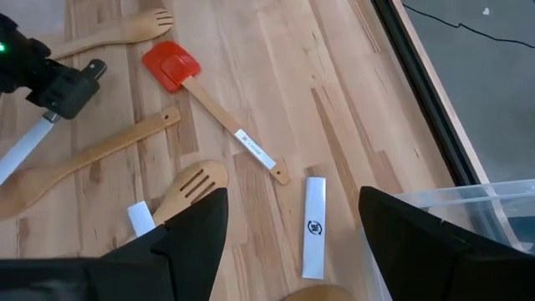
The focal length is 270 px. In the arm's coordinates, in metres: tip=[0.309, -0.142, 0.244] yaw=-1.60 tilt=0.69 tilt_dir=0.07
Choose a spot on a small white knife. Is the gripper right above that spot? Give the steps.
Small white knife: at (313, 226)
Where the gripper would land: (296, 228)
Gap right in the image ≈ 0.021 m
Gap up in the image ≈ 0.003 m
Image right, in the arm's axes = (cos(yaw), sin(yaw)) = (cos(-1.60), sin(-1.60)) = (-0.029, -1.000)
Image up, in the arm's axes = (-sin(yaw), cos(yaw)) = (1.000, -0.029)
Move = gap right * image right + gap up * image up = 0.021 * (-0.029, -1.000) + 0.003 * (1.000, -0.029) = (0.002, -0.021) m
Goal = tip + move = (0.309, -0.142) + (0.002, -0.021) = (0.311, -0.163) m
Distance to move = sqrt(0.002^2 + (-0.021)^2) = 0.021 m
Lined up (within 0.02 m)? 0.021 >= 0.02, so no
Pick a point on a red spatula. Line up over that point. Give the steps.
Red spatula: at (173, 64)
Where the gripper would land: (296, 228)
Gap right in the image ≈ -0.186 m
Gap up in the image ≈ 0.244 m
Image right, in the arm's axes = (cos(yaw), sin(yaw)) = (cos(-1.60), sin(-1.60)) = (-0.029, -1.000)
Image up, in the arm's axes = (-sin(yaw), cos(yaw)) = (1.000, -0.029)
Move = gap right * image right + gap up * image up = -0.186 * (-0.029, -1.000) + 0.244 * (1.000, -0.029) = (0.249, 0.179) m
Goal = tip + move = (0.309, -0.142) + (0.249, 0.179) = (0.558, 0.037) m
Distance to move = sqrt(0.249^2 + 0.179^2) = 0.307 m
Already lined up (within 0.02 m)? 0.307 >= 0.02, so no
